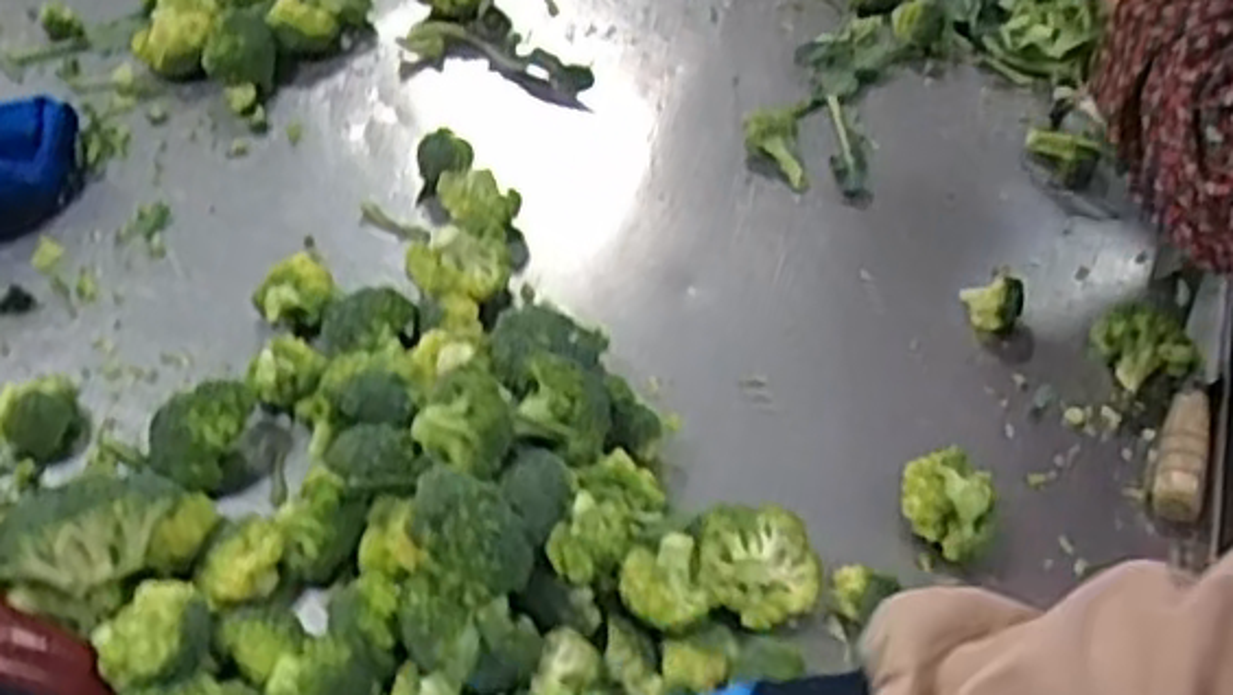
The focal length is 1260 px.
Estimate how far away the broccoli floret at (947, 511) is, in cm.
69.8
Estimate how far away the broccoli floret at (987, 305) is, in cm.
79.6
